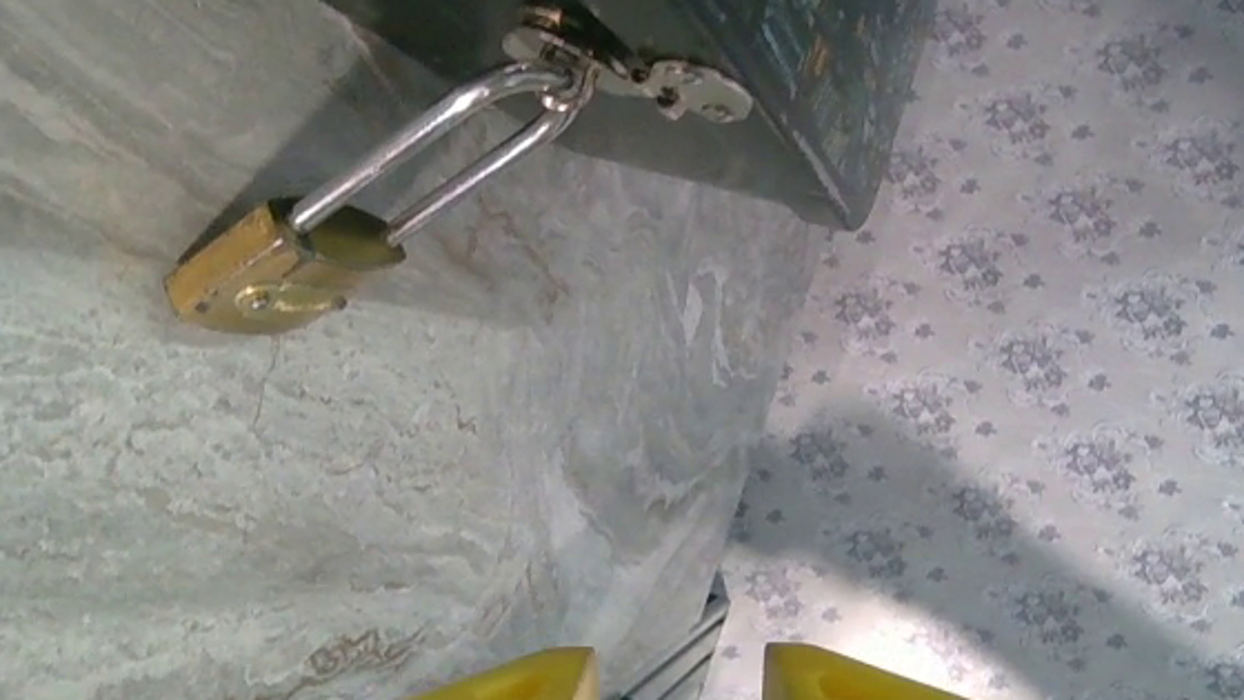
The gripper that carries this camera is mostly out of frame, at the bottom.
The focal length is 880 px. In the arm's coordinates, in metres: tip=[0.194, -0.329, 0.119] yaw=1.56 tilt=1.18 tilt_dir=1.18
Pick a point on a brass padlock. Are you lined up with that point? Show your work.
Brass padlock: at (278, 263)
Where the gripper would land, going straight down: (6, 400)
Gap right in the image ≈ 0.034 m
Gap up in the image ≈ 0.006 m
Image right, in the arm's axes = (cos(yaw), sin(yaw)) = (cos(1.56), sin(1.56)) = (0.011, 1.000)
Image up, in the arm's axes = (-sin(yaw), cos(yaw)) = (-1.000, 0.011)
Move = gap right × image right + gap up × image up = 0.034 × (0.011, 1.000) + 0.006 × (-1.000, 0.011) = (-0.006, 0.034) m
Target = tip + move = (0.194, -0.329) + (-0.006, 0.034) = (0.188, -0.295) m
Length of the move = √((-0.006)² + 0.034²) = 0.035 m
Lined up (within 0.02 m)? 0.035 ≥ 0.02, so no
